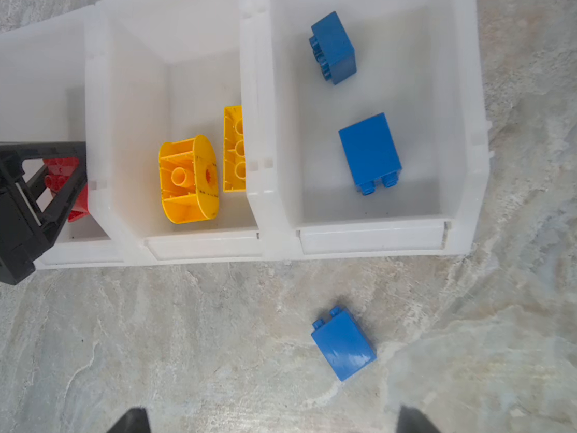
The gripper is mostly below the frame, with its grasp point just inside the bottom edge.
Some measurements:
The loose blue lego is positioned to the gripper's right.
